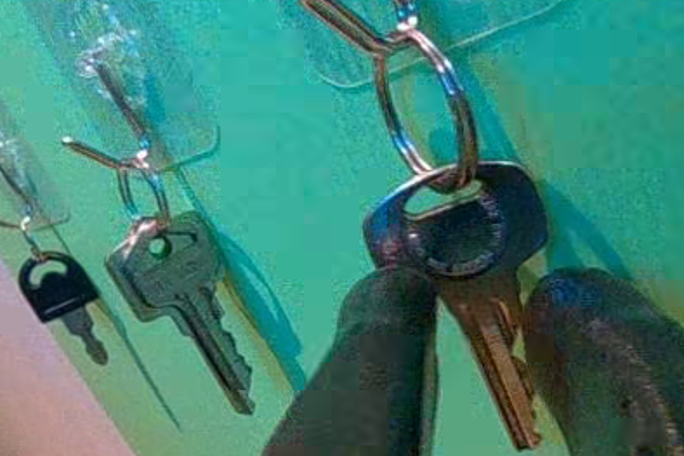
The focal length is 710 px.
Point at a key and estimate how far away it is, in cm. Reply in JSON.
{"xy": [167, 269], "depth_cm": 16.0}
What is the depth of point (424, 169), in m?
0.109
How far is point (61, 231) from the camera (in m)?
0.233
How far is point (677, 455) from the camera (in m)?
0.065
